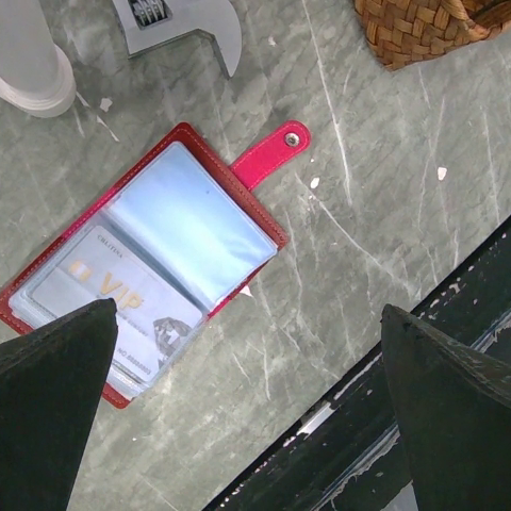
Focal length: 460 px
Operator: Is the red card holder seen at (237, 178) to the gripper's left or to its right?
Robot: Left.
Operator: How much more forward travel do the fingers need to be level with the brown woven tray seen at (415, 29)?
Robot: 18.6 centimeters.
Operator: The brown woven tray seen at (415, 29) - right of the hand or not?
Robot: Yes.
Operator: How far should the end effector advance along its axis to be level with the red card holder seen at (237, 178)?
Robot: 14.2 centimeters.
